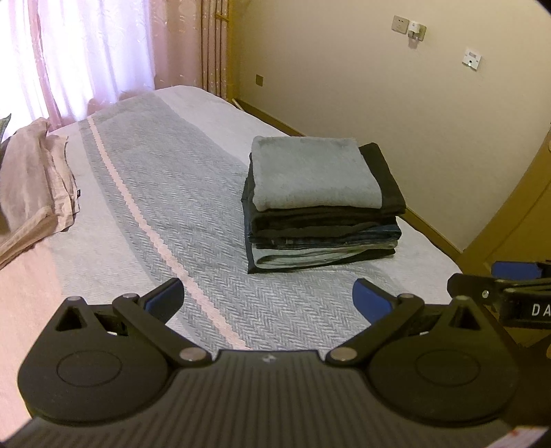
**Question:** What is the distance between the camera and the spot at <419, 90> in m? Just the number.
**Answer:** 1.075

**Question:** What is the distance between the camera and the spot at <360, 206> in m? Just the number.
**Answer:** 0.459

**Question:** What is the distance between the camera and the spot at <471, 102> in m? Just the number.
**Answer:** 0.870

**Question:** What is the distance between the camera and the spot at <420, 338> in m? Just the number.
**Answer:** 0.062

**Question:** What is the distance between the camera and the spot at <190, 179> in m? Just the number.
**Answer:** 0.680

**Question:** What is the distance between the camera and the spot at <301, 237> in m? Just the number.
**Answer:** 0.485

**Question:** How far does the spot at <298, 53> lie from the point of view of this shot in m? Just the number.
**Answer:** 1.466

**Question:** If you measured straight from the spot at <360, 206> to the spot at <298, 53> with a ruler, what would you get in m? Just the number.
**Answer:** 1.510

